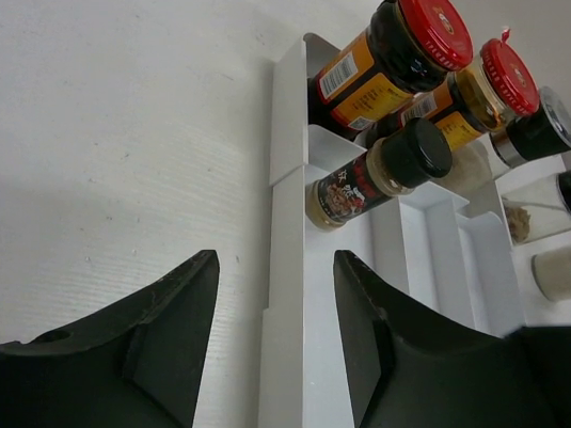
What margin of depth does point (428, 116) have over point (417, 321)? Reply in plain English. 26.1 centimetres.
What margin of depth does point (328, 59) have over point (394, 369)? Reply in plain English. 29.0 centimetres.
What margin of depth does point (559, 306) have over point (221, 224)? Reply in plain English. 25.9 centimetres.
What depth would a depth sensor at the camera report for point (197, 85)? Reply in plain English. Roughly 30.5 centimetres.
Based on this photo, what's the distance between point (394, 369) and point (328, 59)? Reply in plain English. My estimate is 33.2 centimetres.
